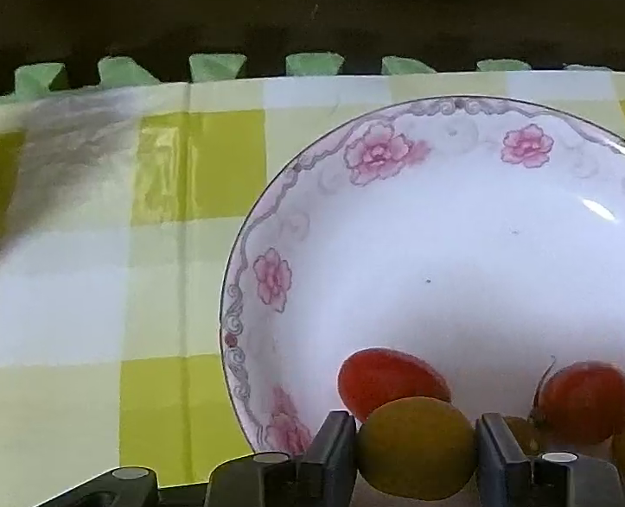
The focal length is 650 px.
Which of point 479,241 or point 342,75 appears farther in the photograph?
point 342,75

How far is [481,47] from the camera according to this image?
0.29 m

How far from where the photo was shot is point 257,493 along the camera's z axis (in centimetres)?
9.3

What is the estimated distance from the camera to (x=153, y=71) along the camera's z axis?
30.1cm

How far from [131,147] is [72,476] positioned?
136 mm

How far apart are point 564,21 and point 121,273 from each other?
0.738 ft

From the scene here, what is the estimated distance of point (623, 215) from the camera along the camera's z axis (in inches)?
8.89

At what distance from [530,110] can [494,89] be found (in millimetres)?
53

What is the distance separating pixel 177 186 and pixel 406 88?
11.0 centimetres

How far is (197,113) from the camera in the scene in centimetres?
27.3

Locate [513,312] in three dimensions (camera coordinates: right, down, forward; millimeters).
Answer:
(69, 20, 215)

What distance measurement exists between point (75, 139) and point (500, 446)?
221mm

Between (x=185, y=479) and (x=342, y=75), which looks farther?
(x=342, y=75)

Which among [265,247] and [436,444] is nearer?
[436,444]

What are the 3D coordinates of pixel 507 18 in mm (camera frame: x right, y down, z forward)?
(88, -111, 278)

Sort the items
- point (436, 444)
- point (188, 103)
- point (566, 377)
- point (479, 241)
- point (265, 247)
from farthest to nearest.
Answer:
point (188, 103) → point (479, 241) → point (265, 247) → point (566, 377) → point (436, 444)

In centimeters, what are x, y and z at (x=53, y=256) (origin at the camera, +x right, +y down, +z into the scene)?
(-10.0, 0.1, 23.4)

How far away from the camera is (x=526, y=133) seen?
23.5cm

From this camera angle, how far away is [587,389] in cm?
17.6

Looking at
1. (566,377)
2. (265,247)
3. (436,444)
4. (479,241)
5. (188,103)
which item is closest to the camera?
(436,444)

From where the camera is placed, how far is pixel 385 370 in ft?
0.59

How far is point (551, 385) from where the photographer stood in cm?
18.5

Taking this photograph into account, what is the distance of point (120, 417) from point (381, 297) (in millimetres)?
96
